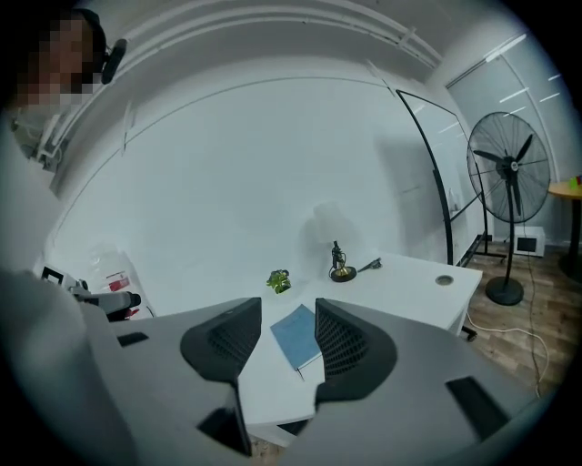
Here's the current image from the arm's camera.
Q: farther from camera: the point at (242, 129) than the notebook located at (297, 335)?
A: yes
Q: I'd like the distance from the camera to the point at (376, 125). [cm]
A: 83.0 centimetres
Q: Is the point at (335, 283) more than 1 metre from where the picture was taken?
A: no
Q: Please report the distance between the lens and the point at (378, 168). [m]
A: 0.823 metres
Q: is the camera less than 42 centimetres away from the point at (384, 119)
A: no
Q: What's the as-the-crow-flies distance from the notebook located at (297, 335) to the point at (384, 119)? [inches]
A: 61.5 inches
